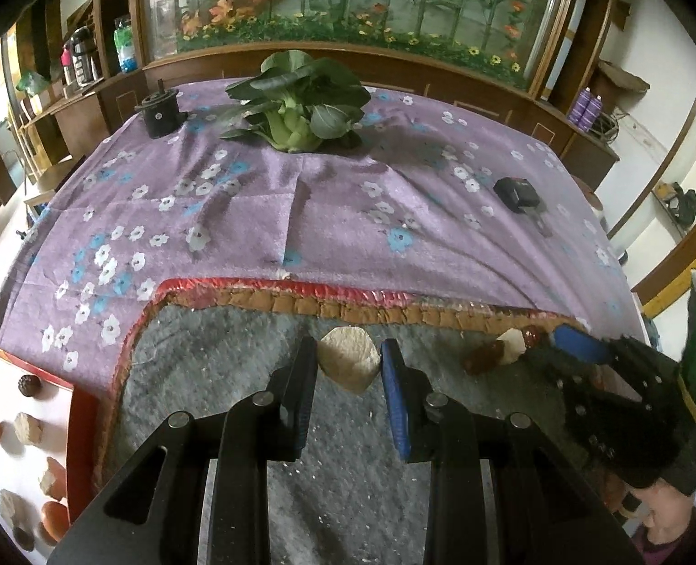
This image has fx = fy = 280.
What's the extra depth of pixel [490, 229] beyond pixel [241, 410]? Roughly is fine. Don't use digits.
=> nineteen centimetres
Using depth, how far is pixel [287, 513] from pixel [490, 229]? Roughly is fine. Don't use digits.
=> thirty centimetres
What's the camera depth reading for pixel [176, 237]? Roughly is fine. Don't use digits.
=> twenty-one centimetres
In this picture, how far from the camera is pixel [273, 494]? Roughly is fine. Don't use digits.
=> twelve centimetres
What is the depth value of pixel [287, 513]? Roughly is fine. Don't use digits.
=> eleven centimetres
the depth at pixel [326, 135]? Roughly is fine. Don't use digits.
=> twenty-four centimetres
